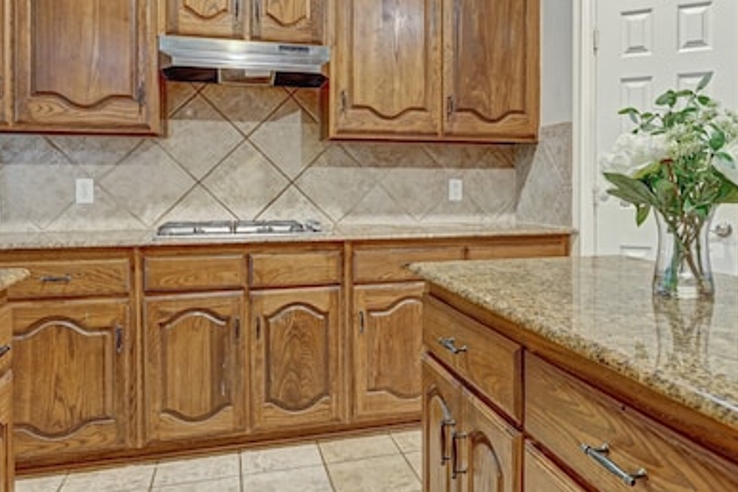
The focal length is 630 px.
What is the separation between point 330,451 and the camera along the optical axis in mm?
2755

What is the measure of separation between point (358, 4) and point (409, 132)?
0.66 m

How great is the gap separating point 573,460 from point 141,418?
6.90 ft

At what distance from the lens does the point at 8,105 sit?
2.68 meters

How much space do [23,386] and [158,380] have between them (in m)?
0.48

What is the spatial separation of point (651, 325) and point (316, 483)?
1.80 metres

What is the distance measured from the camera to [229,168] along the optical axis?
3205mm

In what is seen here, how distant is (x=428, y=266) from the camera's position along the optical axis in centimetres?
164

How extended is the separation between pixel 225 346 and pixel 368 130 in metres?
1.18

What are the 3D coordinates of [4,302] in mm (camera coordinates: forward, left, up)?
(1600, 865, -130)

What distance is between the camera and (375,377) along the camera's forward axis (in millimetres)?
2874

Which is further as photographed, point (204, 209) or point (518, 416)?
point (204, 209)

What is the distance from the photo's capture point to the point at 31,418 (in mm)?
2571

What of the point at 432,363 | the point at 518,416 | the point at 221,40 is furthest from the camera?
the point at 221,40

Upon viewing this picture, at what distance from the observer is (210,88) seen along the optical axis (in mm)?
3137

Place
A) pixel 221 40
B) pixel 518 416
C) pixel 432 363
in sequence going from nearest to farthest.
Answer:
pixel 518 416
pixel 432 363
pixel 221 40

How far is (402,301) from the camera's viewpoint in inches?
113

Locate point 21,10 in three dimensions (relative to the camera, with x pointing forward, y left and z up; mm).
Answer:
(2625, 1413, 972)

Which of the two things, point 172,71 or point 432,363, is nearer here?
point 432,363

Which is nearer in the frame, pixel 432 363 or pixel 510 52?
pixel 432 363

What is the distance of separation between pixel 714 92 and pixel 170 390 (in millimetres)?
2614

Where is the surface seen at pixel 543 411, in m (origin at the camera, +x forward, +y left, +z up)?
(1.06, -0.29, -0.28)

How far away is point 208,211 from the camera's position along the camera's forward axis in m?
3.20
